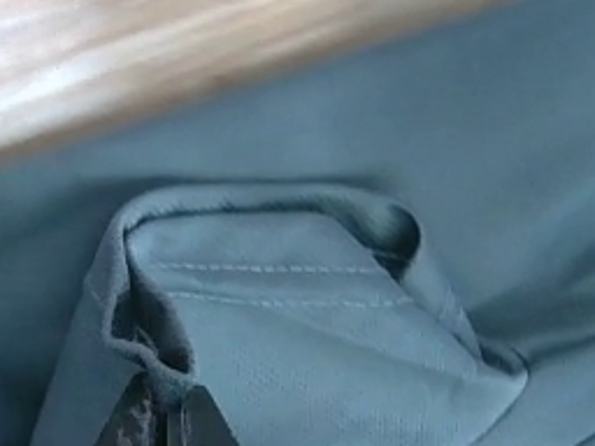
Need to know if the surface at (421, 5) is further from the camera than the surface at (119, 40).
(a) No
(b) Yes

b

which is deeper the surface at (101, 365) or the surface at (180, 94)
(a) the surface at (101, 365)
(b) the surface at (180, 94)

b

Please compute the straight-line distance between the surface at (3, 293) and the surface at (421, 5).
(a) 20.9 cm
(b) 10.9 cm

b

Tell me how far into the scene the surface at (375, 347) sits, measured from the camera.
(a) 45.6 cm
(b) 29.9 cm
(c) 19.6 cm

c

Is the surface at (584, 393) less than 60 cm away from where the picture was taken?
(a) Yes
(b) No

a

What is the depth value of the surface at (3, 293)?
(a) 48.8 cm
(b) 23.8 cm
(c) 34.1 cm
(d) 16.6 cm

d

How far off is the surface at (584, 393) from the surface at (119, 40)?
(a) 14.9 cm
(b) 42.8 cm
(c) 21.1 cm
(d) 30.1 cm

a

